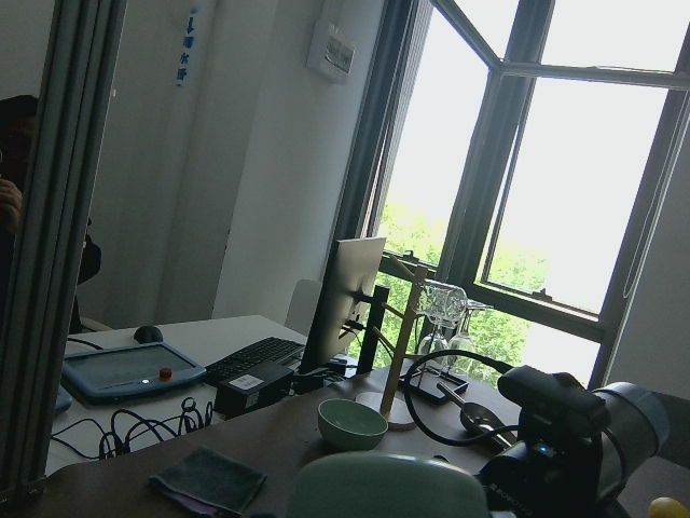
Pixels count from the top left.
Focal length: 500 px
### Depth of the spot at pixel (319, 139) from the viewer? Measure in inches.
113.6in

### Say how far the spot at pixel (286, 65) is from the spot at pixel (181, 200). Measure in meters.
0.860m

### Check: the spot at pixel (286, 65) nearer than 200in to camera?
yes

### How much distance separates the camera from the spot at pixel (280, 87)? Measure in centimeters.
249.1cm

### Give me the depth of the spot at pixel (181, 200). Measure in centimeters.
257.7cm

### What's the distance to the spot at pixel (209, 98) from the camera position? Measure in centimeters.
248.1cm

